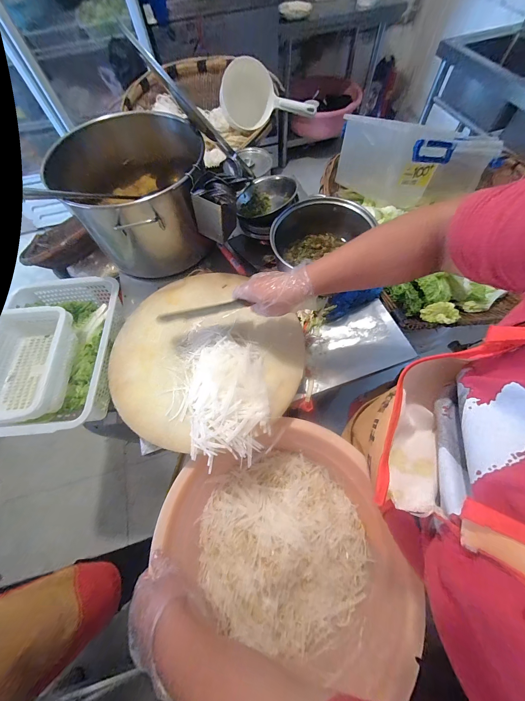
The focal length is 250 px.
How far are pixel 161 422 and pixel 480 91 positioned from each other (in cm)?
178.1

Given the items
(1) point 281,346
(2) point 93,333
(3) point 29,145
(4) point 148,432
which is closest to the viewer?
(4) point 148,432

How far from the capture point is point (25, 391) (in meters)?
0.58

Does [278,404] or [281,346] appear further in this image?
[281,346]

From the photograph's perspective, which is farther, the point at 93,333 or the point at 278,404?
the point at 93,333

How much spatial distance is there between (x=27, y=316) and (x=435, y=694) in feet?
2.96

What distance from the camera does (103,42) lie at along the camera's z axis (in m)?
1.17

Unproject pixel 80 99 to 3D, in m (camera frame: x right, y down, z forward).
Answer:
(-0.953, -1.315, 1.321)

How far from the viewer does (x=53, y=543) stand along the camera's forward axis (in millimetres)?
1185

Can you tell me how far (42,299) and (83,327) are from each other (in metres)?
0.13

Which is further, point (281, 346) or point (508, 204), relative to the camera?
point (281, 346)

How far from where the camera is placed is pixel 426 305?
635mm

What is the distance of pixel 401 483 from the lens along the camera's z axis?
219 millimetres

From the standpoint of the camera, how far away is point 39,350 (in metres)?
0.64

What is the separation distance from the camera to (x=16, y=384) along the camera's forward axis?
0.59 m

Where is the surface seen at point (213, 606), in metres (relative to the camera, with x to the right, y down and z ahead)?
(-0.088, 0.460, 0.455)

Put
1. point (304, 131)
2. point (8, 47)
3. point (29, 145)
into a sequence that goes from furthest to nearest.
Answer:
point (304, 131) → point (29, 145) → point (8, 47)

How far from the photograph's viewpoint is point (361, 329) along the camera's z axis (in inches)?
22.48

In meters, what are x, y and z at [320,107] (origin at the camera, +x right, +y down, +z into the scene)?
(0.408, -1.702, 1.770)

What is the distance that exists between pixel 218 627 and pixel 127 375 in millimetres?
474

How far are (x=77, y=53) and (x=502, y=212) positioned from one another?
1.91 m

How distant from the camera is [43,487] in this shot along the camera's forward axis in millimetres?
1257

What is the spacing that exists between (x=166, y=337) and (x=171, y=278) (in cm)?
20.8
